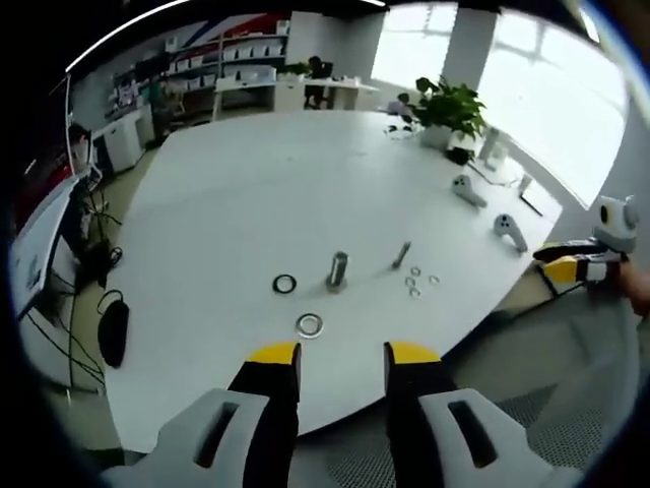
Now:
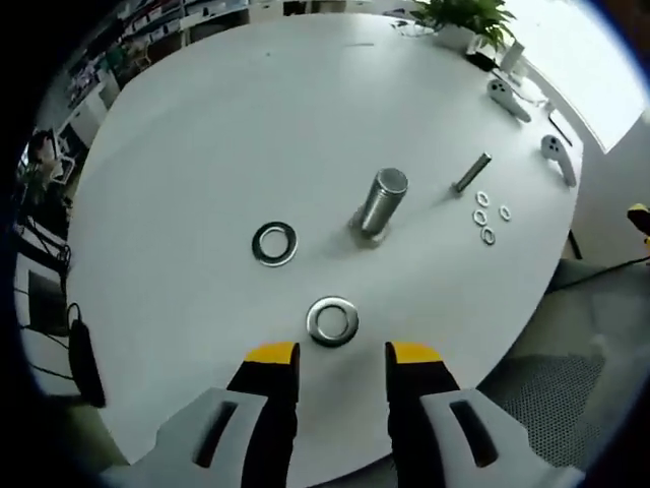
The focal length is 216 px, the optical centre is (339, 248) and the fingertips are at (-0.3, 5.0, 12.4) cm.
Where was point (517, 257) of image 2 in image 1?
[441, 307]
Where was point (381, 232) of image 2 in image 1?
[339, 285]
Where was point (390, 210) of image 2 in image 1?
[341, 273]
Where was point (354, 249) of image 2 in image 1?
[326, 293]
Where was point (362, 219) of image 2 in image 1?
[330, 276]
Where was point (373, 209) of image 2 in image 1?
[334, 272]
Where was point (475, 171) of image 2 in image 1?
[402, 254]
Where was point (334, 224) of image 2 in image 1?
[317, 278]
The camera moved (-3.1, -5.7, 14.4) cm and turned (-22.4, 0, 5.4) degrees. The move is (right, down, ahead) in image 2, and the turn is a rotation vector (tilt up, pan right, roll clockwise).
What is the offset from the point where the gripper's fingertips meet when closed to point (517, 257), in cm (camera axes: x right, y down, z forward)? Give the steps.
Match in image 1: (441, 307)
Lens distortion: too large to triangulate
Depth by eye ~ 18.3 cm
Right of the camera ~ 20.1 cm
Down from the camera ~ 1.1 cm
From the fingertips = (right, down, depth) - fingertips = (20.1, 1.1, 18.3) - (-0.3, 5.0, 12.4) = (20.4, -3.9, 5.9) cm
Between the fingers? no
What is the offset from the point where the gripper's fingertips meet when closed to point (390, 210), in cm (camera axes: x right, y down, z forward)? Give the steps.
Match in image 1: (341, 273)
Lens distortion: small
With the camera's turn undone = (341, 273) rotated by (22.4, 0, -5.4) degrees = (339, 187)
Parallax in x = 339 - 390 = -51 px
Pixels from centre = 339 - 339 = 0 px
Depth = (focal length * move right - pixels from centre * move ahead) / parallax = (216 * (-3.1) - 0 * 14.4) / (-51) = (-669.6 - 0) / (-51) = -669.6 / (-51) = 13.1 cm
Right of the camera = (x - centre x) * depth / focal length = (390 - 339) * 13.1 / 216 = 3.1 cm
Down from the camera = (y - centre y) * depth / focal length = (210 - 248) * 13.1 / 216 = -2.3 cm
From the fingertips = (right, down, depth) - fingertips = (3.1, -2.3, 13.1) - (-0.3, 5.0, 12.4) = (3.4, -7.3, 0.7) cm
Between the fingers? no
